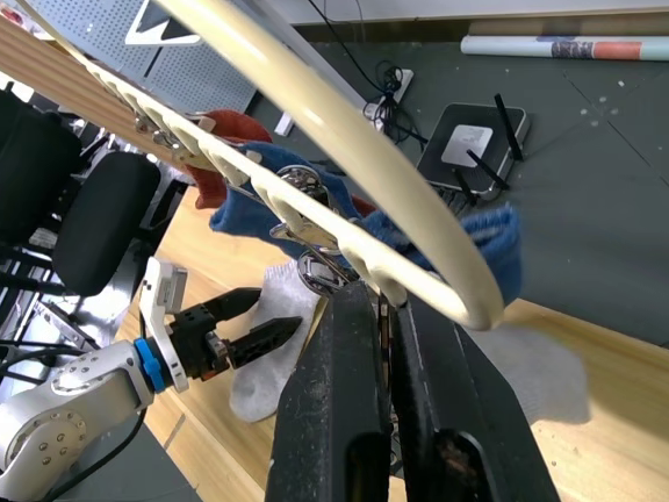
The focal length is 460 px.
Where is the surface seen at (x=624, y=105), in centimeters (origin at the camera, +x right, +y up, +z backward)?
(65.1, 32.7, -99.5)

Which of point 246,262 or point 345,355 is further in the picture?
point 246,262

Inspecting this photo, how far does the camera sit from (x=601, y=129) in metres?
1.009

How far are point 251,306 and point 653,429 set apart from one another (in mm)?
356

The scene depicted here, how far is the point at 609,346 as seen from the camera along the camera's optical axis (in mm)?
308

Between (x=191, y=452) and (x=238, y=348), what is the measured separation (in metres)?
0.152

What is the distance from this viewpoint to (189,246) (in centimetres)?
66.0

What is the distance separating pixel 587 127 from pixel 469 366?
1156 millimetres

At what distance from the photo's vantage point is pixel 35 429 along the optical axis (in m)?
0.306

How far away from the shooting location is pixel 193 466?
1.499 feet

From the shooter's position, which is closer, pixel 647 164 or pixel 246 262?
pixel 246 262

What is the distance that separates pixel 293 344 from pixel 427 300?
38.8 centimetres

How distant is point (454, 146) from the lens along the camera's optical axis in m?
1.172

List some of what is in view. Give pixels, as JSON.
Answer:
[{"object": "small metal clip", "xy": [315, 272]}]

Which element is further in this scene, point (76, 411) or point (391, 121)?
point (391, 121)

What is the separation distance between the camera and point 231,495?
16.43 inches

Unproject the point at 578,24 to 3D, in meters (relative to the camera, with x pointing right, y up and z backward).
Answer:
(0.602, 0.556, -1.088)

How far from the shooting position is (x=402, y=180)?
0.191ft
